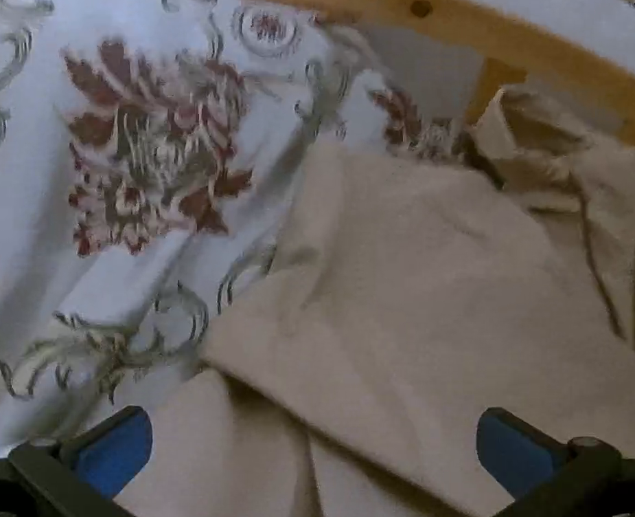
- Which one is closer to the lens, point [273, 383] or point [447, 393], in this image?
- Between point [273, 383] and point [447, 393], the lens is nearest to point [273, 383].
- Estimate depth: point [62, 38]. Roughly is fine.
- Measured from the camera, point [62, 38] is 27 cm away.
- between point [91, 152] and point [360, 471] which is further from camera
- Of the pair point [91, 152] and point [360, 471], the one farther out is point [91, 152].
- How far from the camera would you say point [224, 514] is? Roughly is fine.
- Point [224, 514] has a depth from the camera of 16 cm.
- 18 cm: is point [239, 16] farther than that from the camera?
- Yes.
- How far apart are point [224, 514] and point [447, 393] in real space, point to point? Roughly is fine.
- The straight-line distance between point [224, 514] and point [447, 393] is 13 cm.
